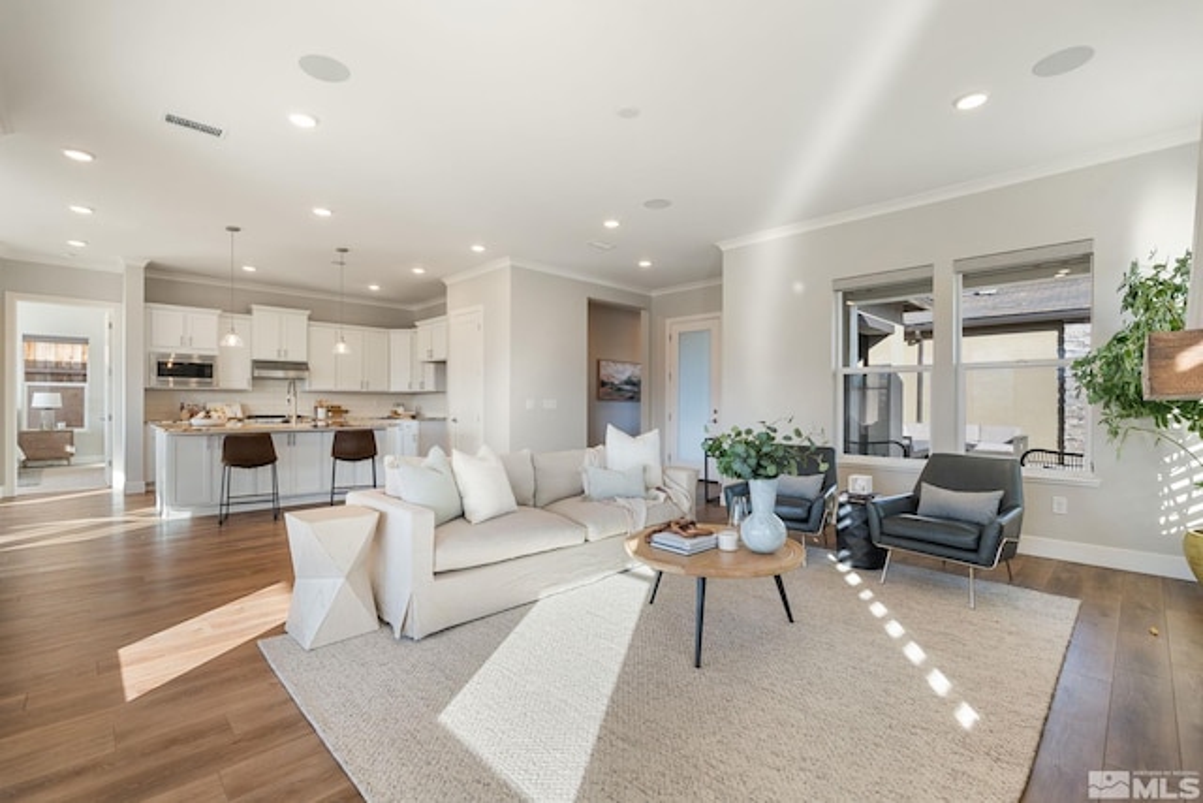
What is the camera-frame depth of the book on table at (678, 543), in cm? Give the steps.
Opposite edges: (649, 541), (717, 545)
Real size parallel to the image plane ≈ 34.5 cm
Apparent size = √((717 - 649)² + (545 - 541)²) = 68 px
Focal length ≈ 550 px
Depth = focal length · real size / apparent size = 550 · 34.5 / 68 = 279.0 cm
